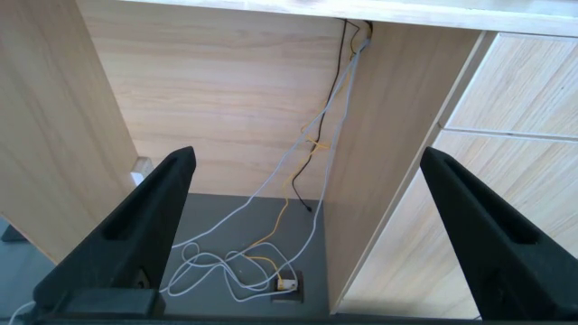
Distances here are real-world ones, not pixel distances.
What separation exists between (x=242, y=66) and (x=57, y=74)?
1.458 feet

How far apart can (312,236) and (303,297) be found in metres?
0.228

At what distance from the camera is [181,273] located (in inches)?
42.30

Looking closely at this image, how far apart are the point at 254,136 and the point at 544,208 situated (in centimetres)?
78.5

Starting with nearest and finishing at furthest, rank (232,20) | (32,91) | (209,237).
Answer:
(32,91) < (232,20) < (209,237)

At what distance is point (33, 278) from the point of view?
1047mm

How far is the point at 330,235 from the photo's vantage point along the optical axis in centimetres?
109.1

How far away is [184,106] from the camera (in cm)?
98.3

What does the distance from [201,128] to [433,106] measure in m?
0.785

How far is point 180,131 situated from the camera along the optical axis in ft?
3.456

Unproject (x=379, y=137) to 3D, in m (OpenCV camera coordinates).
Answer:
(0.194, -0.074, 0.643)

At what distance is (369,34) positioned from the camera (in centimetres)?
75.3

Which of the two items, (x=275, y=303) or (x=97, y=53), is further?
(x=275, y=303)

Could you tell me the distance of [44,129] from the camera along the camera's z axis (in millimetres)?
706

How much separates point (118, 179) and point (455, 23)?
1.019 meters

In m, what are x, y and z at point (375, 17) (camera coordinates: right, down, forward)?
(0.088, -0.154, 0.304)

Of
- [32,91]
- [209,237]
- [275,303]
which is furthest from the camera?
[209,237]

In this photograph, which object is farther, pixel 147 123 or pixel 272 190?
pixel 272 190

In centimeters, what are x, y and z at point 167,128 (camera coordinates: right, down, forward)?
(-40.4, -15.1, 104.9)

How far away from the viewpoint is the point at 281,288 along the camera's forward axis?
1054mm

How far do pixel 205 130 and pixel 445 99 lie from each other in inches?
31.83

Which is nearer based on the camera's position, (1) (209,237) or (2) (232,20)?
(2) (232,20)

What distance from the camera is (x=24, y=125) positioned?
0.658 m
